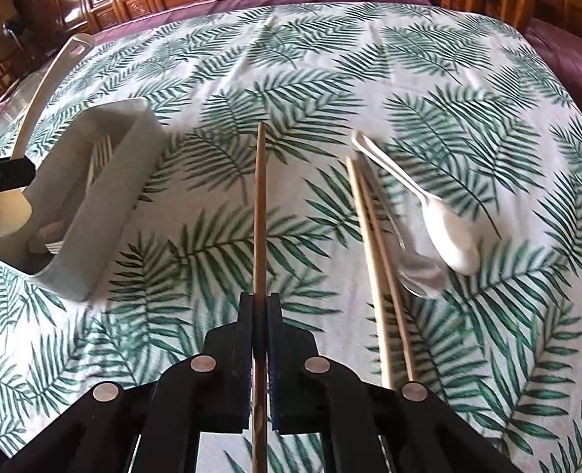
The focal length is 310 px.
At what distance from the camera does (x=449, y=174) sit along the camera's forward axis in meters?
0.238

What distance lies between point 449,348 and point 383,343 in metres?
0.045

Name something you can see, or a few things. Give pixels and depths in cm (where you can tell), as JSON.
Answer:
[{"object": "long white tray", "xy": [124, 193], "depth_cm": 24.9}, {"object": "white spoon", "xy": [449, 229], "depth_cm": 19.4}, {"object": "grey utensil tray", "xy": [118, 168], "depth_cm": 23.6}, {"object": "palm-leaf cloth", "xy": [312, 87], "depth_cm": 32.2}, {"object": "brown chopstick", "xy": [259, 209]}, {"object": "metal spoon", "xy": [418, 270], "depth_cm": 20.0}]

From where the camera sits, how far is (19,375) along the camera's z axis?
0.184 metres

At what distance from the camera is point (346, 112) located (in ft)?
0.955

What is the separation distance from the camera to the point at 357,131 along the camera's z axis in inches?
10.58

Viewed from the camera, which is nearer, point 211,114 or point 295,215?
point 295,215

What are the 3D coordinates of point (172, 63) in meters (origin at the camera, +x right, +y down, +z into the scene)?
(-0.186, -0.282, 0.423)

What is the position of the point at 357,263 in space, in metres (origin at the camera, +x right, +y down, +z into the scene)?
(0.046, 0.019, 0.210)

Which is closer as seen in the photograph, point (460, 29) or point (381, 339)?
point (381, 339)

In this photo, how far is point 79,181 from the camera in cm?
29.9

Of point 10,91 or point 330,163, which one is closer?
point 330,163

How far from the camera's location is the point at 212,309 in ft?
0.674

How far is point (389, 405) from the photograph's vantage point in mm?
71

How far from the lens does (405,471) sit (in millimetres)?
52

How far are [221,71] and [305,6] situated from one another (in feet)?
0.878

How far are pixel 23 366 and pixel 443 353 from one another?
1.123 feet

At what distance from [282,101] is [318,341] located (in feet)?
0.811
